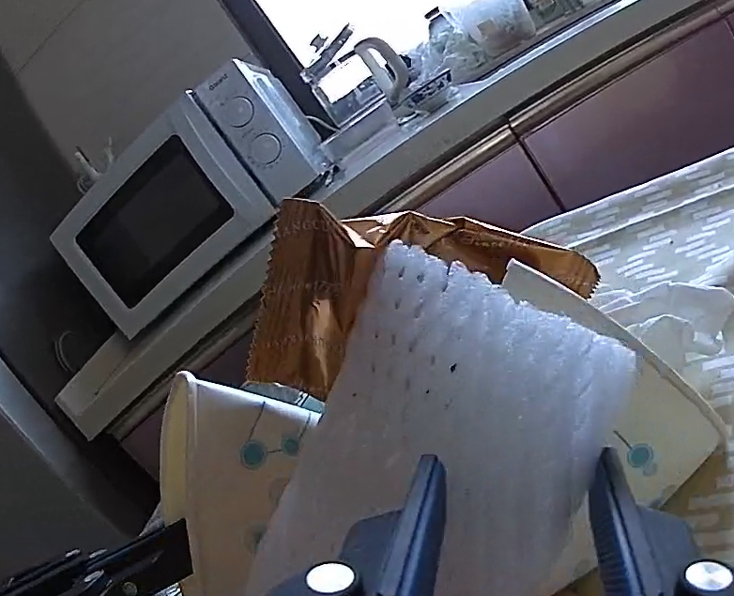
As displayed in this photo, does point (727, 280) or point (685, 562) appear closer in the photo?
point (685, 562)

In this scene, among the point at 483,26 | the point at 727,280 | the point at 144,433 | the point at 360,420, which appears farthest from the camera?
the point at 483,26

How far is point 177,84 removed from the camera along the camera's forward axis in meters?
1.19

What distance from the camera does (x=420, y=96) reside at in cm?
77.3

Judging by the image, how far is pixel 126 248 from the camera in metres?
0.94

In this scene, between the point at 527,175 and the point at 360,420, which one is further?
the point at 527,175

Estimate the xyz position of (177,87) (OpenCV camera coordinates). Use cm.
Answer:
(-44.6, -46.5, 119.6)

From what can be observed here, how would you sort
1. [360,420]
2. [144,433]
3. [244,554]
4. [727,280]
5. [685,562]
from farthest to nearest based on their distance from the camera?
[144,433] > [727,280] > [244,554] > [360,420] > [685,562]

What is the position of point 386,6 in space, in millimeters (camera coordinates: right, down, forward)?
(12, -668, 1212)

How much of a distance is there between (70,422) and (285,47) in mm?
910

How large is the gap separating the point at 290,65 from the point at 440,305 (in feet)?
4.08

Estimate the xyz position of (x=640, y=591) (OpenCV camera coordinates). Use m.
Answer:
(0.037, 0.042, 0.068)

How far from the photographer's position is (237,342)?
29.58 inches

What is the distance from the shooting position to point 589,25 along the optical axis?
0.61m

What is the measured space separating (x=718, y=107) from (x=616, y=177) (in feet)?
0.59

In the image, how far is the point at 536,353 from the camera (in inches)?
4.53

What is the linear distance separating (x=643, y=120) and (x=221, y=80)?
621 millimetres

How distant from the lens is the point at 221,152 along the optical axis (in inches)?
33.59

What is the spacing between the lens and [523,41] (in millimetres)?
1049

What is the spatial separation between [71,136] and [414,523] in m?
1.41

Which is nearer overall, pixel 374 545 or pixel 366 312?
pixel 374 545

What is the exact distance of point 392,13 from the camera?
1.20 m

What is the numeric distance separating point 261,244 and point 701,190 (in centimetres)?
63.6
